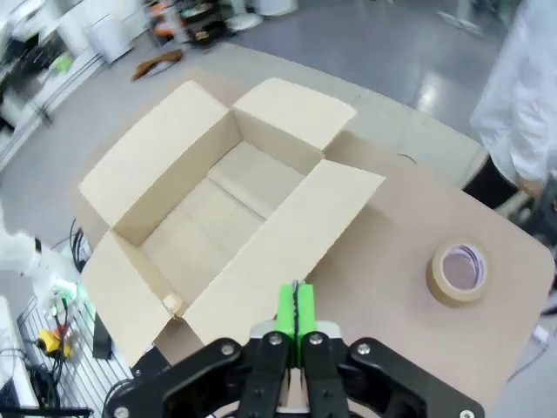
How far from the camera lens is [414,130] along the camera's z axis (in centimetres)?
172.2

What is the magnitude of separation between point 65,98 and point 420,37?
13.373 ft

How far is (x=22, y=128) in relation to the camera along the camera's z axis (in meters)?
2.794

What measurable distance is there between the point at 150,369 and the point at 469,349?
667 millimetres

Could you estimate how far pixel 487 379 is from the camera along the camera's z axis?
0.368 m

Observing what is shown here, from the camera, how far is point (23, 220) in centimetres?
219.3

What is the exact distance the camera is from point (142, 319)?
444 millimetres

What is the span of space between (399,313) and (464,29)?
3.024 m

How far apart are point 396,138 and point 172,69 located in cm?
220.3

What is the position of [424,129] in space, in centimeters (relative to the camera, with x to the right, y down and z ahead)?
(89.1, -53.7, 170.9)

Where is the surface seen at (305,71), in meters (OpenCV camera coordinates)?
(0.208, -1.110, 2.194)

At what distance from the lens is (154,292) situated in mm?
462

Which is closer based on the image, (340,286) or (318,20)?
(340,286)

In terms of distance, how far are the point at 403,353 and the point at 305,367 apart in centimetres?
42.6

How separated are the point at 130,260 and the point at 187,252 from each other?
127 millimetres

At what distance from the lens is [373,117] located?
1.833 metres

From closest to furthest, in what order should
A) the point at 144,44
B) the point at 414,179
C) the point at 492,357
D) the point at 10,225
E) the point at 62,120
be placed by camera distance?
1. the point at 492,357
2. the point at 414,179
3. the point at 10,225
4. the point at 62,120
5. the point at 144,44

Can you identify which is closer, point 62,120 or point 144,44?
point 62,120

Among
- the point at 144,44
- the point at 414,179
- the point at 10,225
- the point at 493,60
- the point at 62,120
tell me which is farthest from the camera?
the point at 144,44

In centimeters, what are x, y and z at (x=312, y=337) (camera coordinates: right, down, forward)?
(1.1, 4.1, 10.1)

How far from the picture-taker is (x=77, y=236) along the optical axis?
0.843 metres

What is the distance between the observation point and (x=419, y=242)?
50.9cm

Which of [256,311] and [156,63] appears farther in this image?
[156,63]
